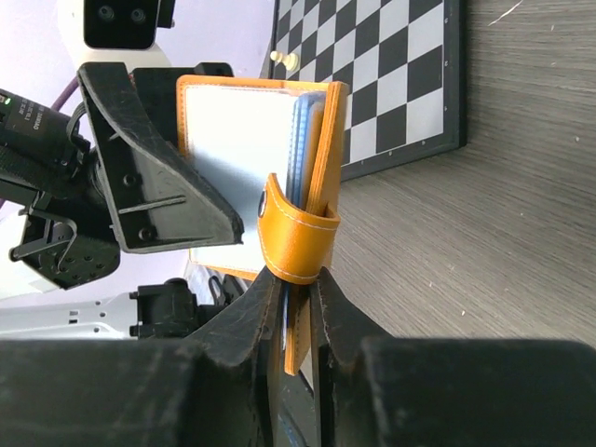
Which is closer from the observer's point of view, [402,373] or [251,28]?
[402,373]

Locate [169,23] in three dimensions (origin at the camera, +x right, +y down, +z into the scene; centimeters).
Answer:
(-7.9, -12.3, 24.9)

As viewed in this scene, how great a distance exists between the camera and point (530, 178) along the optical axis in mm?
251

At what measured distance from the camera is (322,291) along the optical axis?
10.9 centimetres

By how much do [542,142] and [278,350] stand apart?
8.98 inches

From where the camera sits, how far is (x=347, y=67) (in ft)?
1.326

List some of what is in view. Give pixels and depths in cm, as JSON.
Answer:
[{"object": "chessboard", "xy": [374, 65], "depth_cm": 36.7}]

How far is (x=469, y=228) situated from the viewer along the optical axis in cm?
28.3

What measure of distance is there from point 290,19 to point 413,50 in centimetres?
27.0

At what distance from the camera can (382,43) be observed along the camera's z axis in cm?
36.3

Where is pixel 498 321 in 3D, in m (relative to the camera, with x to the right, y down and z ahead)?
(0.130, 0.064, 0.256)

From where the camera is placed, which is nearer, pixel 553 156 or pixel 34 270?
pixel 553 156

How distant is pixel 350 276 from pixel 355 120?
0.149 m

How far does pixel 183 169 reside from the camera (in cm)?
18.5

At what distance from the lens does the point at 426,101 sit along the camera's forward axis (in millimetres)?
308

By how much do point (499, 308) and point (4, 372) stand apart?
27.5 centimetres

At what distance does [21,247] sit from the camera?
317 mm

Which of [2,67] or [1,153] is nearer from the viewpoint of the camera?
[1,153]
